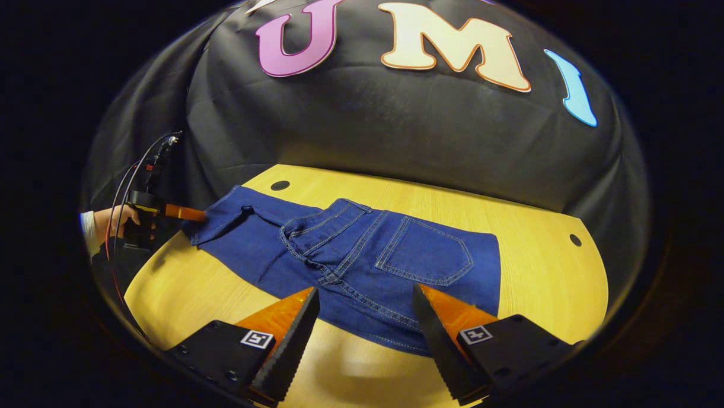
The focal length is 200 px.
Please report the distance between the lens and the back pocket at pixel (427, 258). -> roughly 23.4 cm
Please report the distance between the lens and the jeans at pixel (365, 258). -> roughly 23.2 cm
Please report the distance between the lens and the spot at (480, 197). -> roughly 43.3 cm
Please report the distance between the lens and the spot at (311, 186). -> roughly 48.3 cm
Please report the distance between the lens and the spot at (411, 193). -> roughly 44.7 cm
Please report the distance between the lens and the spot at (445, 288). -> roughly 19.4 cm
